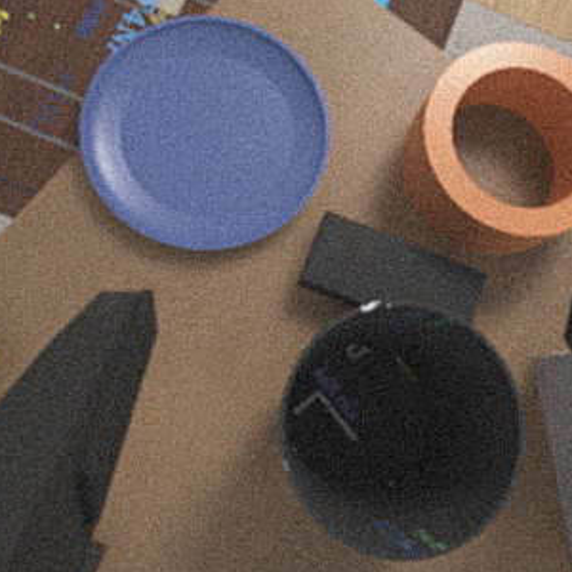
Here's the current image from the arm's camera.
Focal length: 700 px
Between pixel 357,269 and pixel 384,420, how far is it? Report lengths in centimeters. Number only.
7.8
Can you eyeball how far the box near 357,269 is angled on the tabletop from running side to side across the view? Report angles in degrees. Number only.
21
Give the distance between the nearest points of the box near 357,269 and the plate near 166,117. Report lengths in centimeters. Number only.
1.1
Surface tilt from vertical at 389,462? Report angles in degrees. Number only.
90
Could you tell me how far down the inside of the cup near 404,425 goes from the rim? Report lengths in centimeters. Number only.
9.7
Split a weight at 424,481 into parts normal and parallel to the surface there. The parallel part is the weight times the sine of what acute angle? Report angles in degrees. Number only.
84
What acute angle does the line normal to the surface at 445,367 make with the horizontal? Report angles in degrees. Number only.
6
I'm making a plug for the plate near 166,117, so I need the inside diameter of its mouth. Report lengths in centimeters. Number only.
12.7
